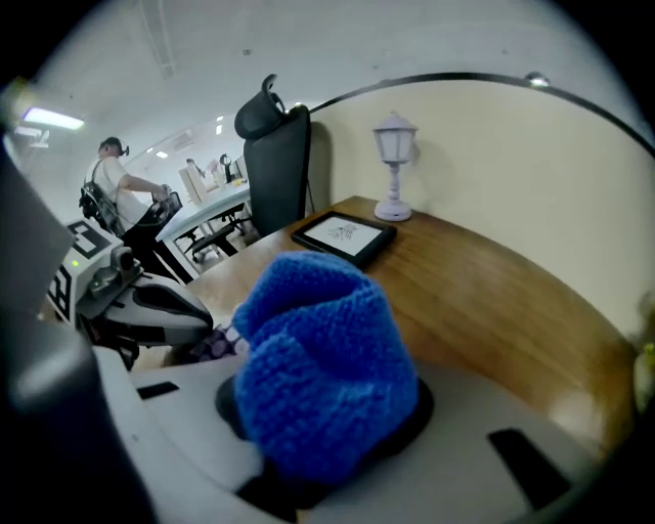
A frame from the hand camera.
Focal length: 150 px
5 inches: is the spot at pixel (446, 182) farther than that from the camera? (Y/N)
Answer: Y
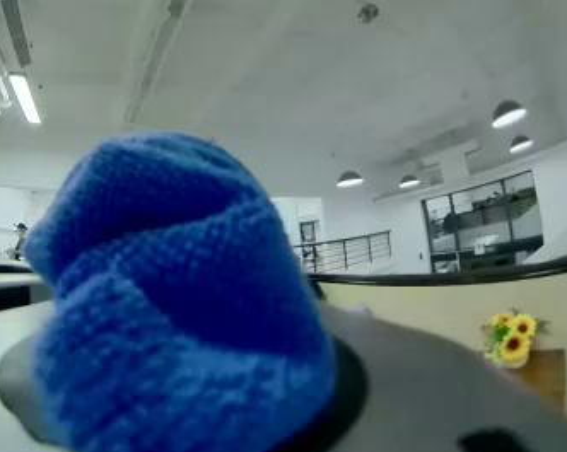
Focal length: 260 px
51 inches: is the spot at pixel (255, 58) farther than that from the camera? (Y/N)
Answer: Y
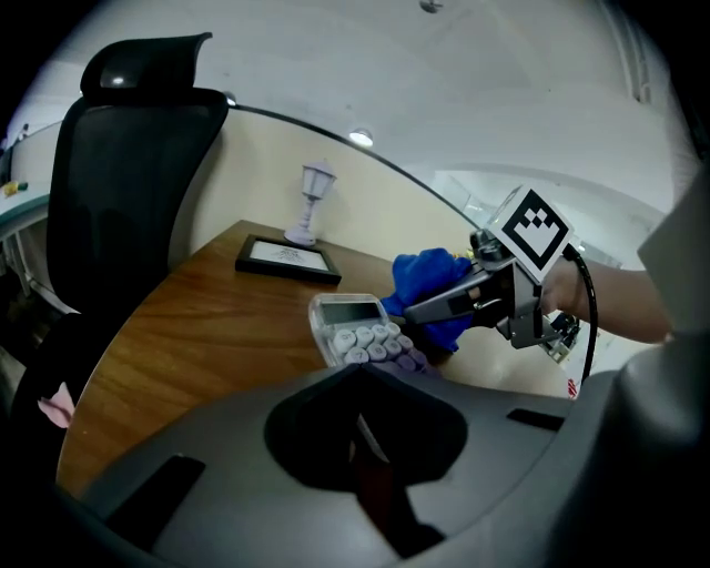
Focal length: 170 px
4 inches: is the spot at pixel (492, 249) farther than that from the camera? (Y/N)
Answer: Y
